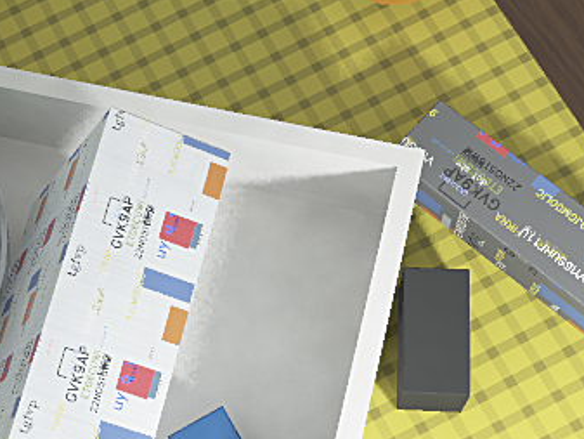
Taking depth into account, the surface at (125,216) and the box at (557,247) are 0.25 m apart.
Given the surface at (125,216) and the box at (557,247), the farther one from the lens is the box at (557,247).
In this image, the depth of the surface at (25,250) is roughly 0.63 m.
In this image, the depth of the surface at (99,254) is roughly 0.50 m.
